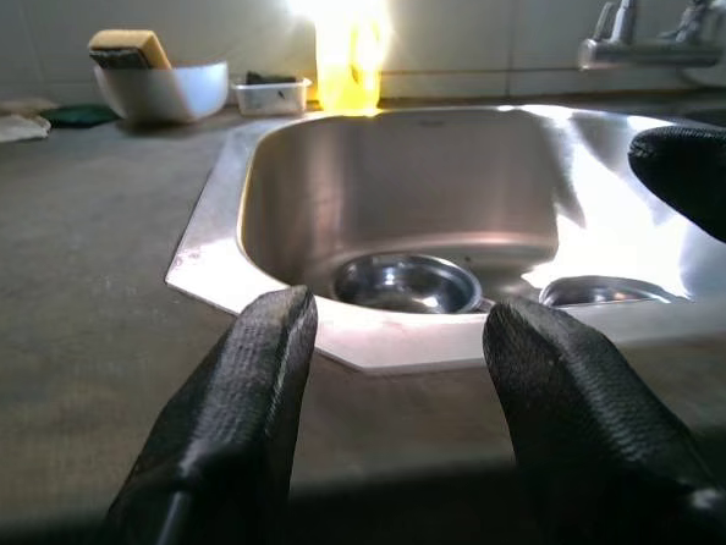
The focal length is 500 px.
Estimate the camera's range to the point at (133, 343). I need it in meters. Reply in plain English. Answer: From the viewpoint of this photo, the point at (133, 343) is 0.168 m away.
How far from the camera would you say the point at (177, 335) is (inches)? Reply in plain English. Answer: The estimated depth of the point at (177, 335) from the camera is 6.8 in.
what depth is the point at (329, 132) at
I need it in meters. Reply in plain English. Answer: The point at (329, 132) appears at a camera distance of 0.572 m.
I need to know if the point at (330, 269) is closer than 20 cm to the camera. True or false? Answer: false
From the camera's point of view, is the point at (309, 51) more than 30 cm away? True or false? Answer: true
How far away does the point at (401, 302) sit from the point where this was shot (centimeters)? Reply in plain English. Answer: The camera is separated from the point at (401, 302) by 57.0 cm.
